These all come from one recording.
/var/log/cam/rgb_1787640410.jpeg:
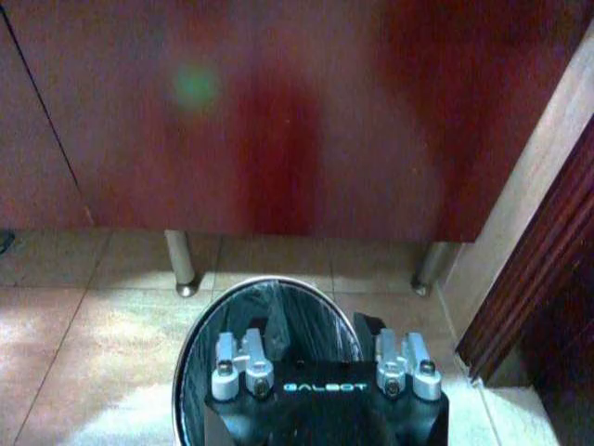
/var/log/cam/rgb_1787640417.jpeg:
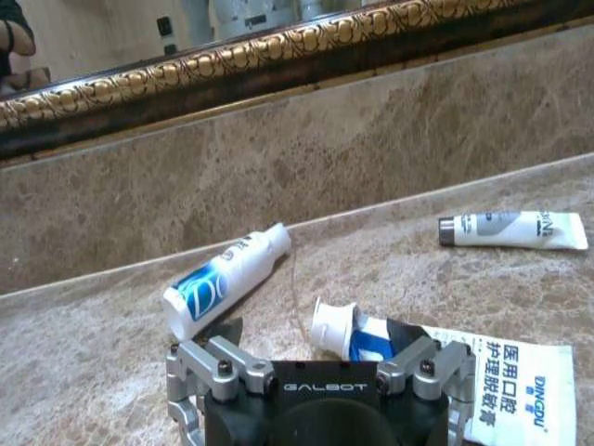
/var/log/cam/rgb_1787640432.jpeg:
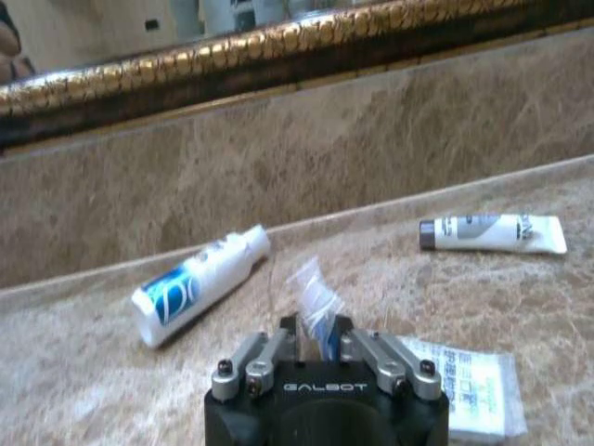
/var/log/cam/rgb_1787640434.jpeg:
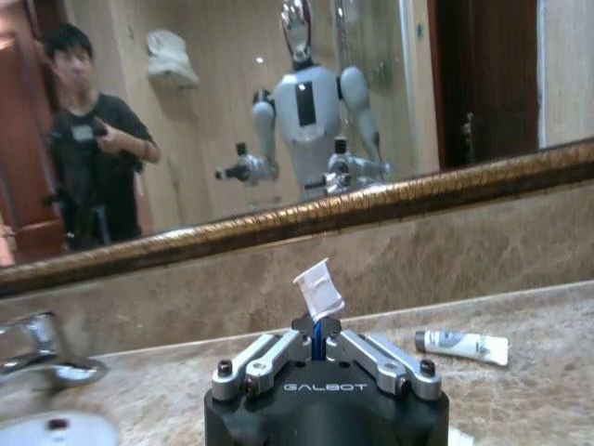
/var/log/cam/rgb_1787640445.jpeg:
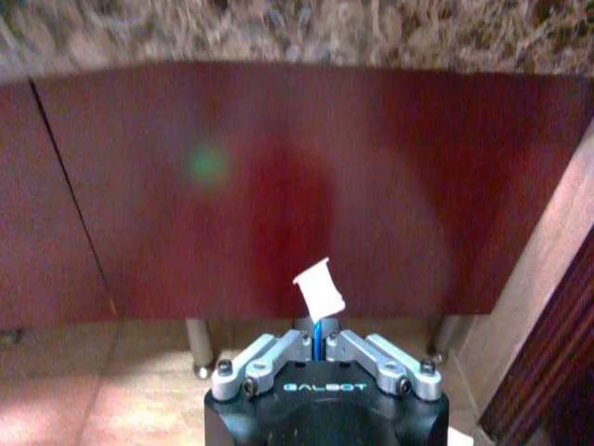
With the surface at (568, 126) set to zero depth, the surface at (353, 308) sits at 16.0 centimeters.
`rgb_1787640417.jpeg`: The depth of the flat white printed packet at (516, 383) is 16.4 centimeters.
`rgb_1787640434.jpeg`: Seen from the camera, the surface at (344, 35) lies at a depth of 239.5 centimeters.
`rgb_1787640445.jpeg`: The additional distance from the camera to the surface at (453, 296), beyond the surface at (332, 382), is 47.0 centimeters.
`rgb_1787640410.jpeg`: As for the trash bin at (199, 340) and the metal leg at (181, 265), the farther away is the metal leg.
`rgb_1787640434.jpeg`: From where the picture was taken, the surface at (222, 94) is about 254.7 centimeters away.
